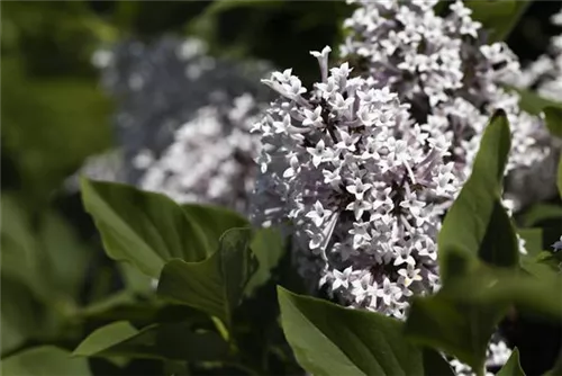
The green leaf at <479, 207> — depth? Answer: It's about 63.0 cm away.
